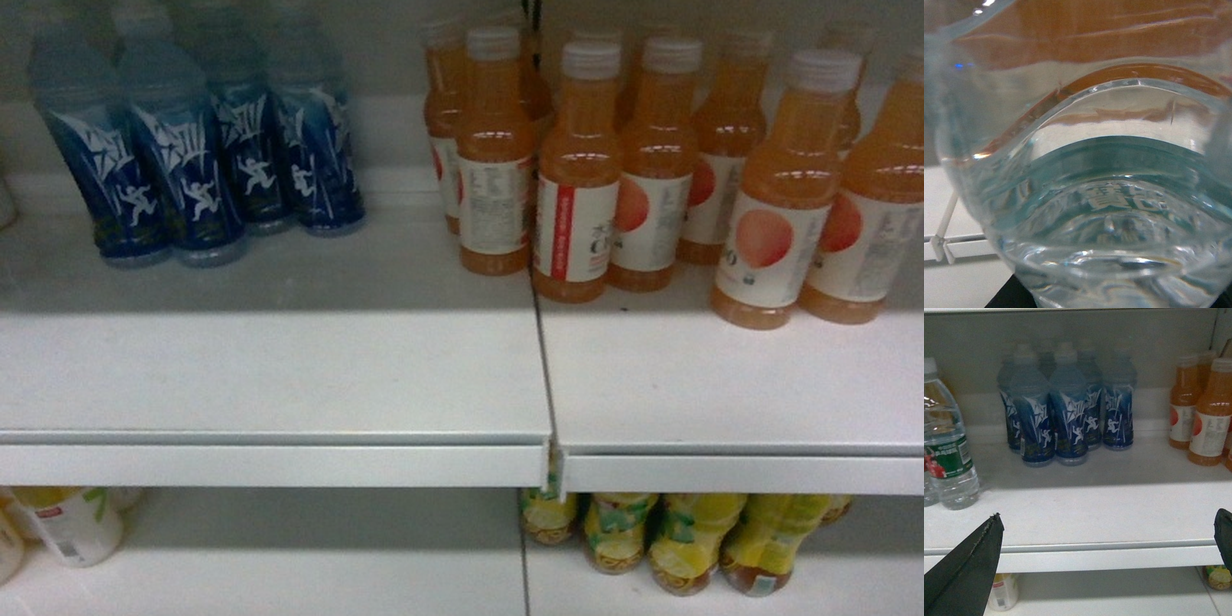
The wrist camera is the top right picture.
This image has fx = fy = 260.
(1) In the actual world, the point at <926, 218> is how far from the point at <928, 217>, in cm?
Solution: 0.3 centimetres
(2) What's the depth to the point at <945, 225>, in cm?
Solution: 33.8 centimetres
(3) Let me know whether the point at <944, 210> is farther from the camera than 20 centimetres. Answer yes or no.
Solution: yes
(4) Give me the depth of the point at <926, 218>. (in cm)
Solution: 34.8 centimetres
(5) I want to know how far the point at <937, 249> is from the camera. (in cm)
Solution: 32.7 centimetres
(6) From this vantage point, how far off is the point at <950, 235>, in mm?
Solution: 328 millimetres
